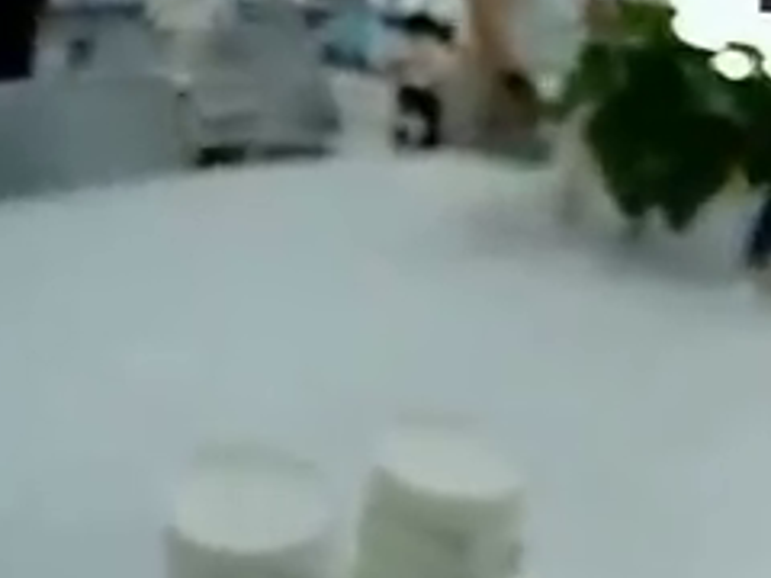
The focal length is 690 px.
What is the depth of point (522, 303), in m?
0.614
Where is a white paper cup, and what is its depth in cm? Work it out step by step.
Pixel: (248, 531)
Opposite edges: (168, 576), (326, 576)
Size in pixels = 326 - 168 = 158 px
Physical size ~ 5.0 cm
Distance = focal length * physical size / size in pixels = 690 * 5.0 / 158 = 21.8 cm
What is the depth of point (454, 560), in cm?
23.1
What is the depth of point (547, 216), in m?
0.910
